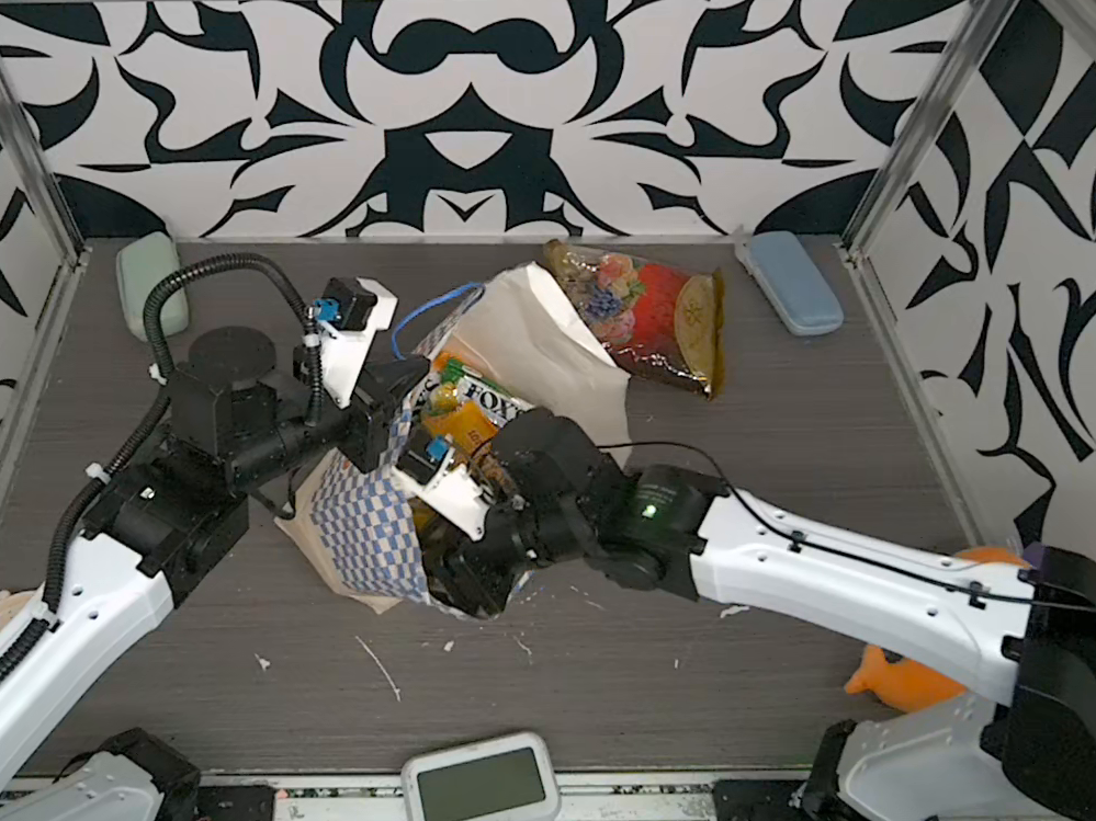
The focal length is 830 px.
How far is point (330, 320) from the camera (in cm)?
59.0
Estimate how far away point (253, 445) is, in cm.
58.3
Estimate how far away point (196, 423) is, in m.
0.529
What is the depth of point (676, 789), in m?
0.785
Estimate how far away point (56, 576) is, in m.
0.484
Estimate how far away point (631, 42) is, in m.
1.043
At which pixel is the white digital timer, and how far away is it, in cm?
(501, 789), 73.6 cm
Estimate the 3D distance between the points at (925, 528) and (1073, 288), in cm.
31.1
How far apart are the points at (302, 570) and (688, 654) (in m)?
0.406
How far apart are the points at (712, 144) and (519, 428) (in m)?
0.725
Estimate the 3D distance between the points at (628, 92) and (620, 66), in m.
0.045
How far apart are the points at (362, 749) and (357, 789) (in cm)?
3.5
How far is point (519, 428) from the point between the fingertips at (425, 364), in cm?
12.4
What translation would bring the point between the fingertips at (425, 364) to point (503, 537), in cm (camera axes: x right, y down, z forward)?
6.2, 13.4, -5.1
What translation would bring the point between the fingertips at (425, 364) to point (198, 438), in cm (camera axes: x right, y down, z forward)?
-14.5, 4.0, -16.8
